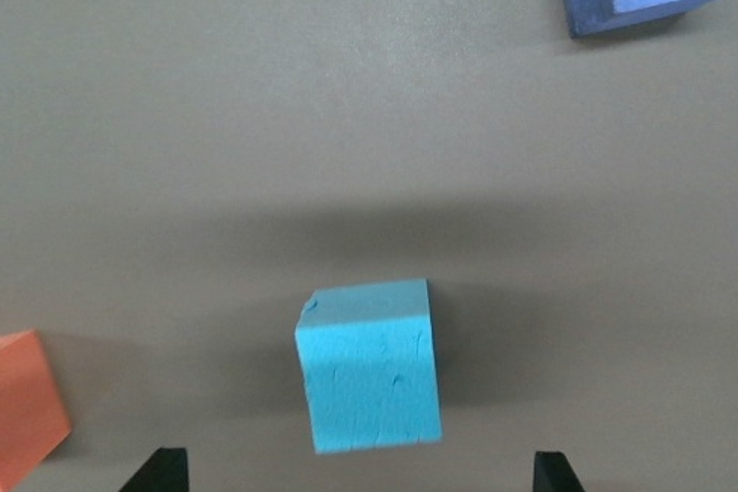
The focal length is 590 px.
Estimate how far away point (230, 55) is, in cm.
28.2
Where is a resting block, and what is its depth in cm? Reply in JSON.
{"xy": [362, 335], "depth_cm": 24.9}
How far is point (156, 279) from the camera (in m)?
0.304
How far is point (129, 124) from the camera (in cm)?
28.8
